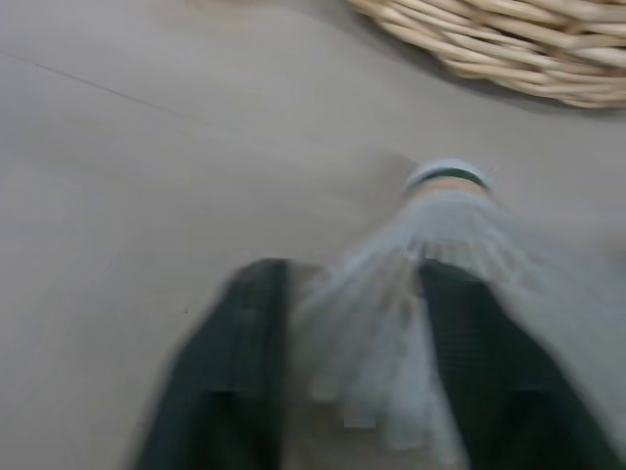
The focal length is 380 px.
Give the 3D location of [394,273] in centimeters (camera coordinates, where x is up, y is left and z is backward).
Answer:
(-1.0, -2.1, -10.1)

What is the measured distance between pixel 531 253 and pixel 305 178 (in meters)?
0.07

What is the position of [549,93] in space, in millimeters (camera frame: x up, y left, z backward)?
(66, -109, -175)

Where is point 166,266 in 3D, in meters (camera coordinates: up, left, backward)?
(-0.008, 0.040, -0.103)

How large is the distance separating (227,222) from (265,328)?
2.13 inches

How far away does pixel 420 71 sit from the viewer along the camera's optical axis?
18.4cm

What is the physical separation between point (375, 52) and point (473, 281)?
0.484 feet

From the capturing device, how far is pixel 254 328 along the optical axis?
66 millimetres

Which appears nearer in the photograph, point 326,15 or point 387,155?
point 387,155

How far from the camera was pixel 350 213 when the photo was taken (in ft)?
0.41

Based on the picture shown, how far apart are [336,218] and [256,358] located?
68 mm

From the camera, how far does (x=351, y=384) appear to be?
8.8 cm

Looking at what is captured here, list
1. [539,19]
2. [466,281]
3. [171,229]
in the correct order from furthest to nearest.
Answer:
[539,19], [171,229], [466,281]

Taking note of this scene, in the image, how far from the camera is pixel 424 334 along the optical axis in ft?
0.27

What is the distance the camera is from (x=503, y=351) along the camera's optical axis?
0.217 ft

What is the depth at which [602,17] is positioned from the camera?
15.3cm

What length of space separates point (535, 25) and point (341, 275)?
5.52 inches

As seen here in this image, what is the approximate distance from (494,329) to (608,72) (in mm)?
166

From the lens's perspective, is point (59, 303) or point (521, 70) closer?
point (59, 303)

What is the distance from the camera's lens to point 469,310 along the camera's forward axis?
7.4 centimetres

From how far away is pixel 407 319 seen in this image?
93mm

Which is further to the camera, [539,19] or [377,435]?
[539,19]

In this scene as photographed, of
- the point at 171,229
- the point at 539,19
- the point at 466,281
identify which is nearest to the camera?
the point at 466,281
